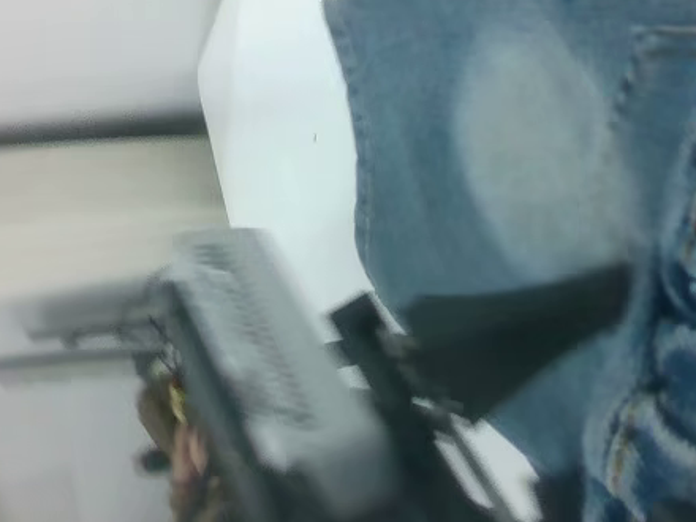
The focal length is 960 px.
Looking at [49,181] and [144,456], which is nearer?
[49,181]

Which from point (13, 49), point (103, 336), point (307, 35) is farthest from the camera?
point (103, 336)

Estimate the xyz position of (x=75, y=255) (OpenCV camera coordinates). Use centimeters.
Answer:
(-31.8, -0.6, 113.5)

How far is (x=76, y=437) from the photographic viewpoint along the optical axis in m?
2.99

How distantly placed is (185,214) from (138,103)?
0.449ft

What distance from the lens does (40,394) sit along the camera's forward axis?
2948 millimetres

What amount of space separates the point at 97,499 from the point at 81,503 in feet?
0.16

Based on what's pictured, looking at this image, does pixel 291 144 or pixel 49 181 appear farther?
pixel 49 181

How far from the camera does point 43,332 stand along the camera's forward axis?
258.4 cm

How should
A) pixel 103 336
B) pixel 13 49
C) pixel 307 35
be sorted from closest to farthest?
pixel 307 35 → pixel 13 49 → pixel 103 336

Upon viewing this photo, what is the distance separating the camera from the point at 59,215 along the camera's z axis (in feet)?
3.57

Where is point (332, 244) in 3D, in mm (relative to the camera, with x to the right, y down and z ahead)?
(-11, -12, 696)

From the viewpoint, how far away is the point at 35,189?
42.89 inches

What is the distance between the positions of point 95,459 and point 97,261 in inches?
79.83

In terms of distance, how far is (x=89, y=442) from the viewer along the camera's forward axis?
3.01m

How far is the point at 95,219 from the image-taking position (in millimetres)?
1102

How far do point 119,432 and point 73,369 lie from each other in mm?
451

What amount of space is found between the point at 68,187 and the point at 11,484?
2125 millimetres

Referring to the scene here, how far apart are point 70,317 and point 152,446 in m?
0.69

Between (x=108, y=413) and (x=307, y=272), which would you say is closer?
(x=307, y=272)

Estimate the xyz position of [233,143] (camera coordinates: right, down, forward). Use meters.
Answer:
(-0.113, -0.116, 0.956)

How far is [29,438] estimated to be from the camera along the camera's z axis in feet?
9.68

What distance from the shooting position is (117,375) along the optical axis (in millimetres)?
2961
